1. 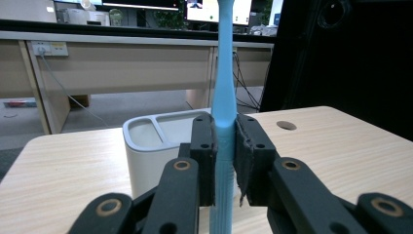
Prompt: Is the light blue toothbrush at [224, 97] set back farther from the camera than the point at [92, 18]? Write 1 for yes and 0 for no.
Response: 0

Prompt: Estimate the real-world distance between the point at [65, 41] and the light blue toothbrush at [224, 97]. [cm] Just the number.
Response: 142.6

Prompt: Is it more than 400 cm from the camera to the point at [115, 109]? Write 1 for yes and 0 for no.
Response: 0

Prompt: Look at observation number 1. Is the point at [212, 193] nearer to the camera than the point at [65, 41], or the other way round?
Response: point at [212, 193]

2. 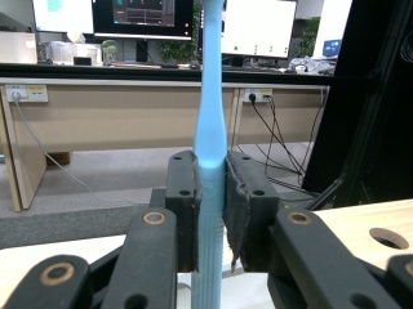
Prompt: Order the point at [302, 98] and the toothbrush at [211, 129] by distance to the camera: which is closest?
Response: toothbrush at [211, 129]

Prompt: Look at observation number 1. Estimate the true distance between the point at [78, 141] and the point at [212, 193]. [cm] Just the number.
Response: 39.8

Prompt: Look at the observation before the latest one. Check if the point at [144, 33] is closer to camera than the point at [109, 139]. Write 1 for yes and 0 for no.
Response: 0

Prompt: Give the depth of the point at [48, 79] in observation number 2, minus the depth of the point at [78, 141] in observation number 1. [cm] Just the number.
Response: 42.6

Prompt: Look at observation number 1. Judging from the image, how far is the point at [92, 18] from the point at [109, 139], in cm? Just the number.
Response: 129.4

